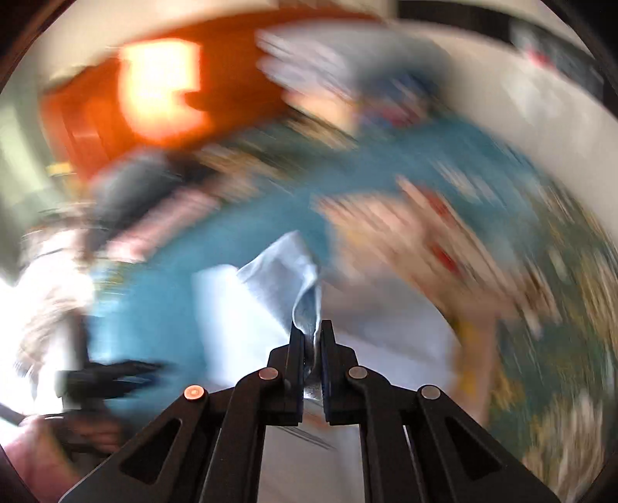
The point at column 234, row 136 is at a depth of 873 millimeters.
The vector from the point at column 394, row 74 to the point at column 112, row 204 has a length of 967 millimeters.
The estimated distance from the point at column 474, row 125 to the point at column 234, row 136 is 1177 millimeters.
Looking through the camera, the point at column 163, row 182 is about 456 millimeters away.
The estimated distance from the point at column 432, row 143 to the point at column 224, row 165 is 760 millimeters.
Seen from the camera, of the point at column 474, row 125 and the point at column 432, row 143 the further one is the point at column 474, row 125.
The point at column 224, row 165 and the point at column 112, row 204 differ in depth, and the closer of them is the point at column 112, row 204.
